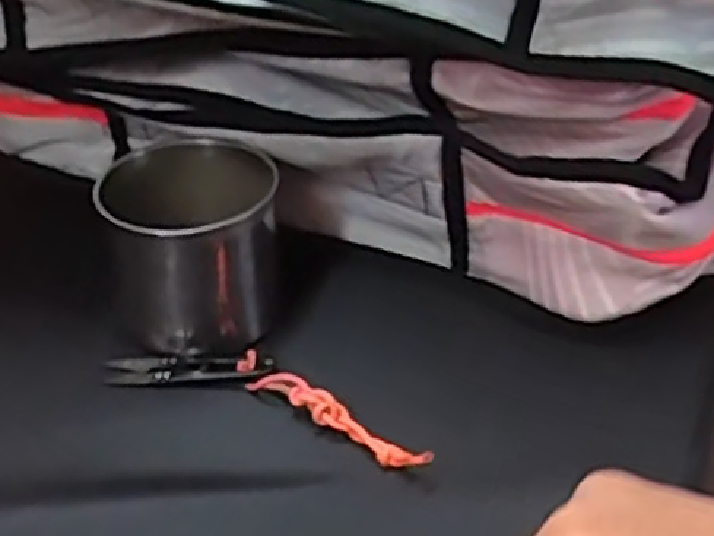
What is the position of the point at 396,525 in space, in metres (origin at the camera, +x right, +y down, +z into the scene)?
(0.019, 0.122, 0.455)

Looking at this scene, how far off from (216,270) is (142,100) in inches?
4.97

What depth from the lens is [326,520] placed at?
1.514 feet

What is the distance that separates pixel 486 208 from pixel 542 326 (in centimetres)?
7.9

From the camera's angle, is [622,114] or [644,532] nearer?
[644,532]

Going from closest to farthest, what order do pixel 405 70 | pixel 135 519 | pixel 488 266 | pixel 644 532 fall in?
pixel 644 532, pixel 135 519, pixel 405 70, pixel 488 266

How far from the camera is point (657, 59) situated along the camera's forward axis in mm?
457

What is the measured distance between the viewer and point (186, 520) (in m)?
0.45

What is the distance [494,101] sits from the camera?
0.53 meters

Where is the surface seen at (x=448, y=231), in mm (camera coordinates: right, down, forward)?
(56, -22, 588)

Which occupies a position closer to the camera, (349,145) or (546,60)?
(546,60)

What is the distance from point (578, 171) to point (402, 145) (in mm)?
103

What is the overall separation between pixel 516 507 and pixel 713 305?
0.21m

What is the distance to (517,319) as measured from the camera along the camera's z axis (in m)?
0.58

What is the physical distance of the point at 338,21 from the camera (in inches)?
19.30

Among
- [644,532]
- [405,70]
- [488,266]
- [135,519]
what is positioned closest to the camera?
[644,532]

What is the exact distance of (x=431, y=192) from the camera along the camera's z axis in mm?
569

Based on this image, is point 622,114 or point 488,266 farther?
point 488,266

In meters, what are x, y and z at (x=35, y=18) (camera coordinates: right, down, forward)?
(-0.190, -0.148, 0.567)

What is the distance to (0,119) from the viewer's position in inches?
26.24

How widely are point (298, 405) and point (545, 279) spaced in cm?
16.2

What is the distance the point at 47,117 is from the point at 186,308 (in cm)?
20.1

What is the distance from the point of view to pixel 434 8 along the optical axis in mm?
480
